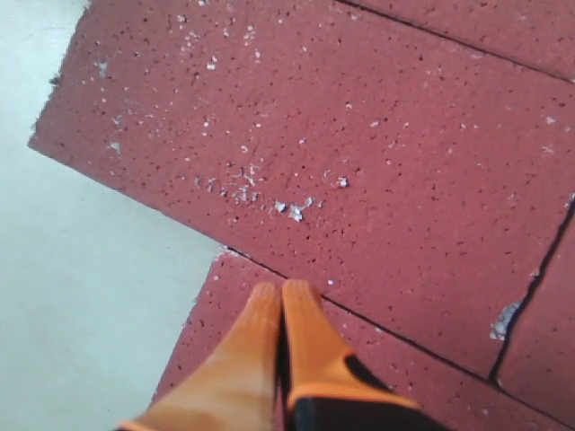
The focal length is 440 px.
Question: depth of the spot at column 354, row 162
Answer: Around 0.192 meters.

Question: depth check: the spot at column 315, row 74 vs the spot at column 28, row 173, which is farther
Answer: The spot at column 28, row 173.

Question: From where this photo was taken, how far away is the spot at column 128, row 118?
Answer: Around 0.221 meters.

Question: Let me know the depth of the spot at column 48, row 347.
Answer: Around 0.280 meters.

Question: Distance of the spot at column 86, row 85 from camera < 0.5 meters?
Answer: Yes.

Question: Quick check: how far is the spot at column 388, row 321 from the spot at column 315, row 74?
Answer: Around 0.111 meters.

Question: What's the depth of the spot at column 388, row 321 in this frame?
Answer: Around 0.185 meters.

